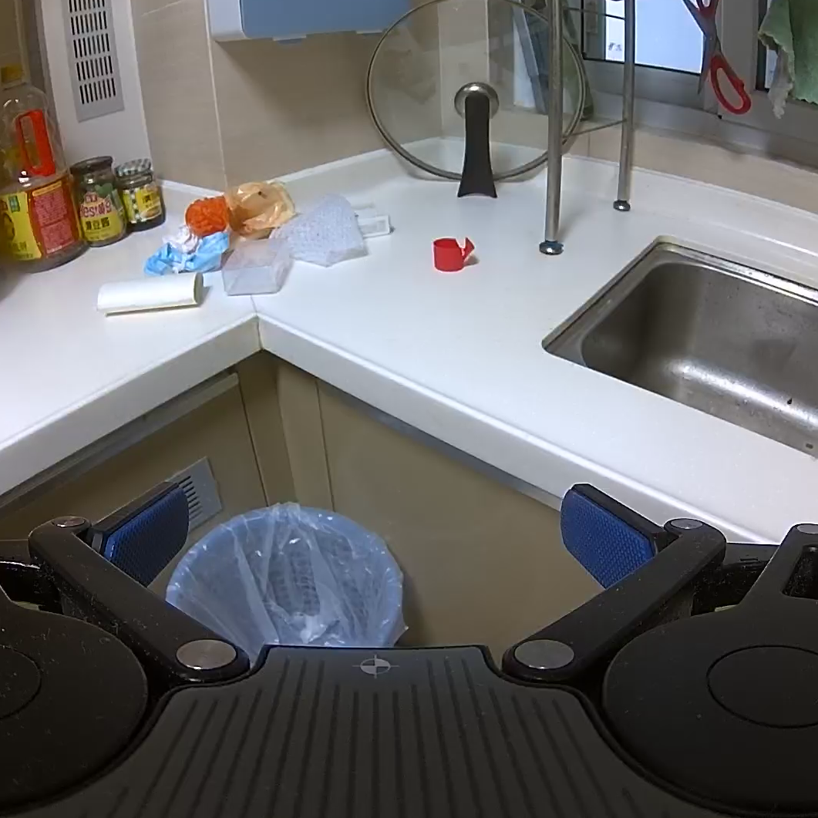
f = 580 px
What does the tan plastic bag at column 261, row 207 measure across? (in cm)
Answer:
7.8
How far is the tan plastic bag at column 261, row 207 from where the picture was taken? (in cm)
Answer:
68.6
